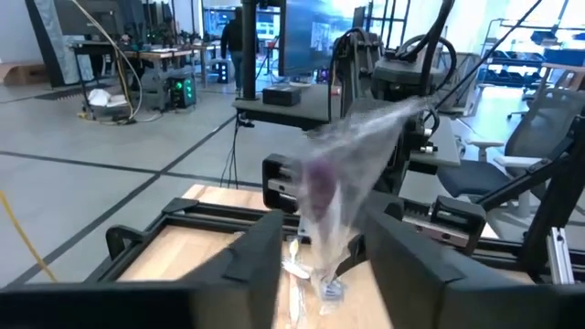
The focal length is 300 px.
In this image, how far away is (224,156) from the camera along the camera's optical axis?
3.125m

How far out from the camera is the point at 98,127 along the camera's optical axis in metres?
3.715

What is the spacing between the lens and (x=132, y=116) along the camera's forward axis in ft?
13.272

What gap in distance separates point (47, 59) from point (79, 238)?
4718 millimetres

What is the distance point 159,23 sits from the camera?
4.432 metres

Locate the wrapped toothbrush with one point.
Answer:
(330,206)

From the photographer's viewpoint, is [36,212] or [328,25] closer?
[328,25]

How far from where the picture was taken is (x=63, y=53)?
4820 millimetres

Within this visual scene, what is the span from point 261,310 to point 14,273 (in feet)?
7.094

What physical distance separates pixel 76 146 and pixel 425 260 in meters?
3.893

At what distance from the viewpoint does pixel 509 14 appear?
3.832m

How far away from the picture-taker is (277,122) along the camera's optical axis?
3.387 feet

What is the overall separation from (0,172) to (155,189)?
143.4 cm

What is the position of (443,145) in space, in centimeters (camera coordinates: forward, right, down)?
(95.9, 48.5, -7.0)

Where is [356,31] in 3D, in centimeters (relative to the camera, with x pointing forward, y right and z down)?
(46.8, 9.9, -21.6)

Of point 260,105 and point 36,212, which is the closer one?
point 260,105

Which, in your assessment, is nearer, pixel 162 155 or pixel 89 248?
pixel 89 248

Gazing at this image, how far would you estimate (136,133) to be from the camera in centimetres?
359.6
